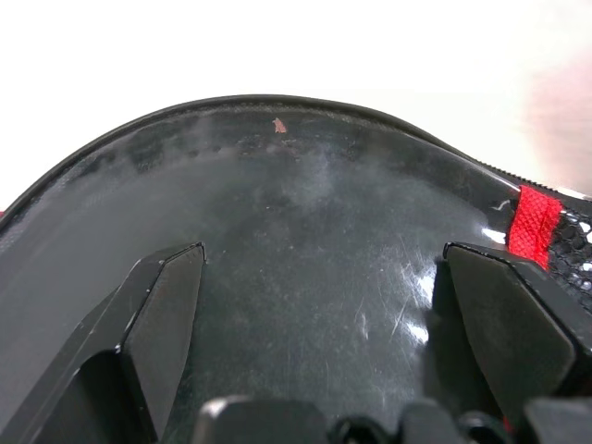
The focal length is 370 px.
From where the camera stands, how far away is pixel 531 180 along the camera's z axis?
11.5 cm

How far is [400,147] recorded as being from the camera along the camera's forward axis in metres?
0.126

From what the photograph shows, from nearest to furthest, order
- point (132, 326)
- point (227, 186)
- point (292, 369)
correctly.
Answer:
point (132, 326) → point (292, 369) → point (227, 186)

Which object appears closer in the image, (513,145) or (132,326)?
(132,326)

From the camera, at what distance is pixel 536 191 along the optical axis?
0.109 m

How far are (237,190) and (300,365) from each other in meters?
0.060

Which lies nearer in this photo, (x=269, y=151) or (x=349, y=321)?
(x=349, y=321)

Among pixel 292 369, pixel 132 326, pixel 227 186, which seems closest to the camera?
pixel 132 326

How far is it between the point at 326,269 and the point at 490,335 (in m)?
0.044

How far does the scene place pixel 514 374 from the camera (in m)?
0.072

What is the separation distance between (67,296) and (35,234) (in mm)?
28

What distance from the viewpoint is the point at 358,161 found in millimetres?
126

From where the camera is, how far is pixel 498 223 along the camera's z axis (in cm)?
11.1

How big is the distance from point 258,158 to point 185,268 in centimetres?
5.3

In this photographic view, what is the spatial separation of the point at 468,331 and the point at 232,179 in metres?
0.085

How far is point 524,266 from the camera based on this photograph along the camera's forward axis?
0.076 m

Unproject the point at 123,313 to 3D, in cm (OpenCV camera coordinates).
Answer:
(-3.0, 1.5, 6.5)

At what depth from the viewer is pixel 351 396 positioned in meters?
0.088

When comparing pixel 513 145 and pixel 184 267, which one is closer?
pixel 184 267

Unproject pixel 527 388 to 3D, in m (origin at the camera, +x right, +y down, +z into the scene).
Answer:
(0.044, 0.030, 0.068)

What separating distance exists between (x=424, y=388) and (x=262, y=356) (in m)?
0.040

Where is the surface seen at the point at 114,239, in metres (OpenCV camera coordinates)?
(-0.057, 0.004, 0.117)

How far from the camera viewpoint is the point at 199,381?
87 millimetres
